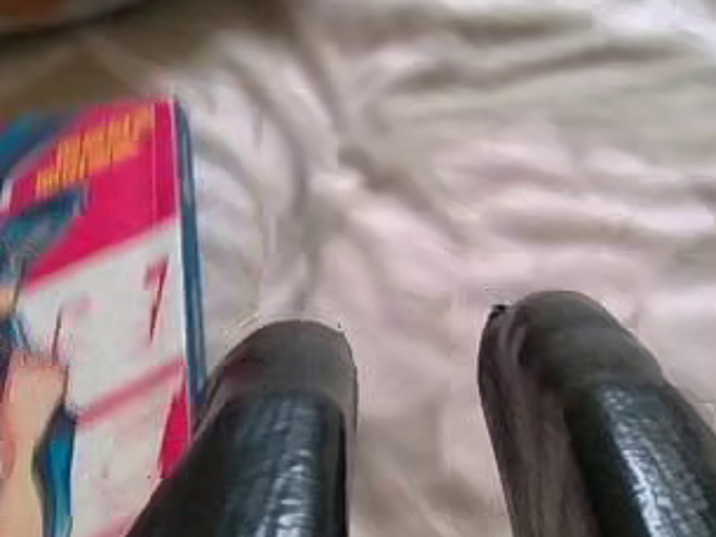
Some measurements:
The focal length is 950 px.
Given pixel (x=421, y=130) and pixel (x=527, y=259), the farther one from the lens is pixel (x=421, y=130).
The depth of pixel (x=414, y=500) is 0.184 m.
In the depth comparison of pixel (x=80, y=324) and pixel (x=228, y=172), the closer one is pixel (x=80, y=324).
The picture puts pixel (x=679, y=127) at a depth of 0.261 m.
